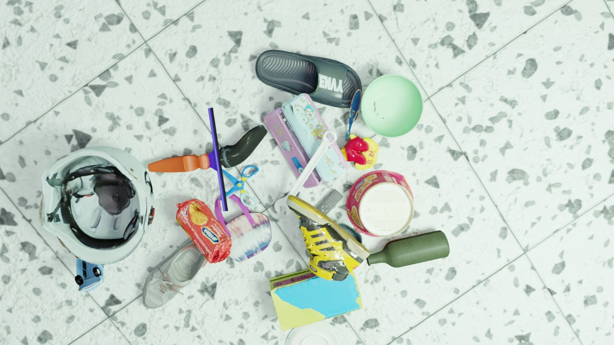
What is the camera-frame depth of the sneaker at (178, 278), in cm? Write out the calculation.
Edges: (142, 301), (199, 250)
True size across the view ≈ 18.9 cm
Size in pixels = √((199 − 142)² + (301 − 250)²) = 76 px
Focal length ≈ 440 px
Distance = focal length × true size / size in pixels = 440 × 18.9 / 76 = 109.4 cm
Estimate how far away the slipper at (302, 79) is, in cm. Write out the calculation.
Edges: (258, 56), (360, 90)
True size across the view ≈ 25.6 cm
Size in pixels = √((360 − 258)² + (90 − 56)²) = 108 px
Distance = focal length × true size / size in pixels = 440 × 25.6 / 108 = 104.3 cm
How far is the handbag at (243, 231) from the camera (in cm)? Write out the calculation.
Edges: (233, 194), (253, 256)
True size across the view ≈ 16.3 cm
Size in pixels = √((253 − 233)² + (256 − 194)²) = 65 px
Distance = focal length × true size / size in pixels = 440 × 16.3 / 65 = 110.3 cm
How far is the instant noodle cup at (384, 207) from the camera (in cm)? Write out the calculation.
Edges: (346, 204), (413, 204)
True size across the view ≈ 17.0 cm
Size in pixels = 413 − 346 = 67 px
Distance = focal length × true size / size in pixels = 440 × 17.0 / 67 = 111.6 cm
